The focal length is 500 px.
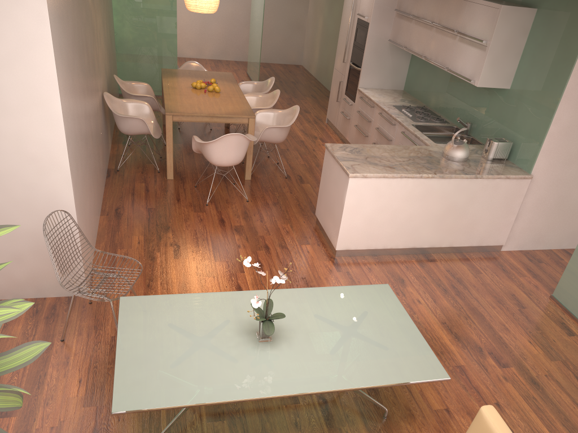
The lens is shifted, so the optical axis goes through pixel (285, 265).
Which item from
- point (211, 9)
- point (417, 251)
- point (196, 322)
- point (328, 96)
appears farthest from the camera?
point (328, 96)

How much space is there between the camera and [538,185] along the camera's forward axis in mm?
5018

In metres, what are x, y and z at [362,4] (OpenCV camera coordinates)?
(1.08, -3.63, 6.93)

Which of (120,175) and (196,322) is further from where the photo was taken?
(120,175)

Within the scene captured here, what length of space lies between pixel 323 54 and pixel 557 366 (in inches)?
346

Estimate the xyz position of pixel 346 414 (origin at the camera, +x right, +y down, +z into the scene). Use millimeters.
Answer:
(406, 992, 3295)

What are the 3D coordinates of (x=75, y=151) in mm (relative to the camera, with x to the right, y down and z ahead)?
(-1556, -838, 3693)

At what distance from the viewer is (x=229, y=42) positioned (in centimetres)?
1167

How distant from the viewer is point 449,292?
15.2 ft

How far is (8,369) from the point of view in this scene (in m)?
1.34

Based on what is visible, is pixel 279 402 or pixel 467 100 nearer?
pixel 279 402

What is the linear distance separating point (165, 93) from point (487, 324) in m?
4.57

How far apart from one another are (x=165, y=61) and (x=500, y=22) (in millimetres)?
5685

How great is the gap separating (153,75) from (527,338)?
728 centimetres

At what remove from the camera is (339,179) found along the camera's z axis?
4.70 metres

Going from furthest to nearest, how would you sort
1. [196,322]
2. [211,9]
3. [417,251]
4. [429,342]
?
[211,9] > [417,251] > [429,342] > [196,322]

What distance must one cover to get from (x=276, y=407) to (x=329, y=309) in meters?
0.74

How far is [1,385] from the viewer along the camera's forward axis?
123 cm

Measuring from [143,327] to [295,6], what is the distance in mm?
10752

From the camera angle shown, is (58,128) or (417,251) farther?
(417,251)

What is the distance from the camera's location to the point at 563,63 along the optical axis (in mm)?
4469

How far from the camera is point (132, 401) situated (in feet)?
8.20

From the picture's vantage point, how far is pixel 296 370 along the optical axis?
2804 mm
